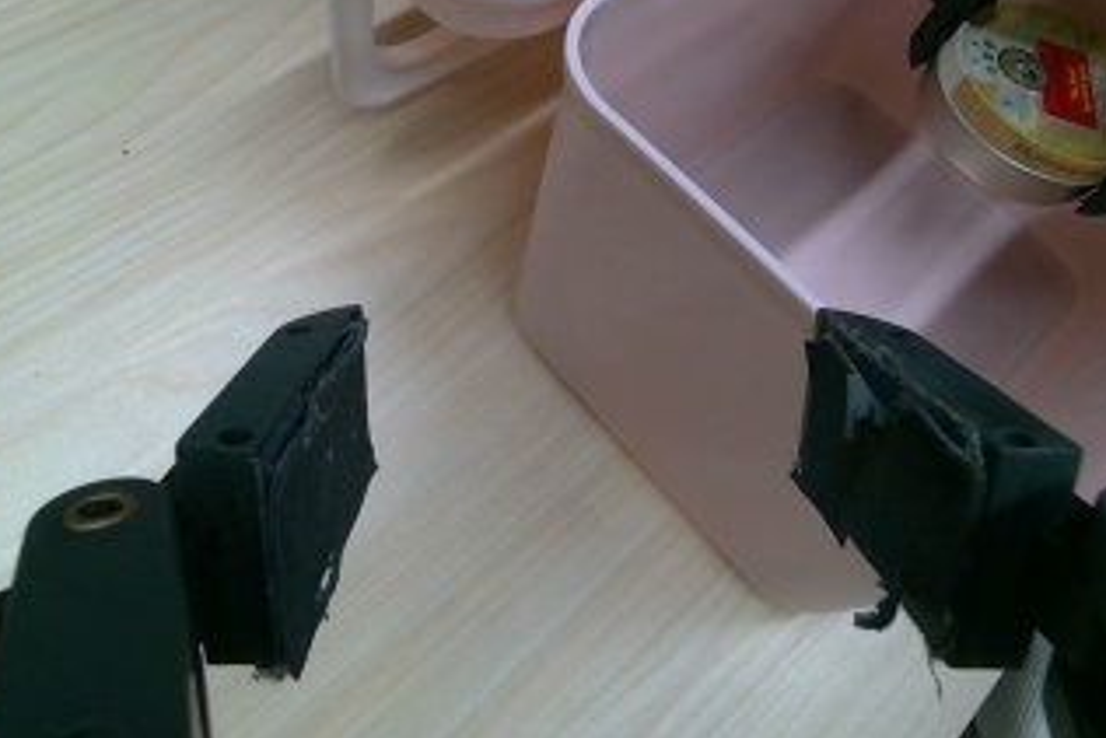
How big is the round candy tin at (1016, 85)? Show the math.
Real size ~ 6.3 cm
Endpoints: (960, 29), (1104, 173)
Size in the image = sqrt((1104 - 960)**2 + (173 - 29)**2) = 204 px
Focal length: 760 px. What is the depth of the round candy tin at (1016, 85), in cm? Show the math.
Distance = focal length * real size / size in the image = 760 * 6.3 / 204 = 23.5 cm
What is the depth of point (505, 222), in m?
0.29
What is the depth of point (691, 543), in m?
0.25
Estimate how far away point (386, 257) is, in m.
0.28
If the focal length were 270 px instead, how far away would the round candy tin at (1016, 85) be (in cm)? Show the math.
Distance = focal length * real size / size in the image = 270 * 6.3 / 204 = 8.3 cm
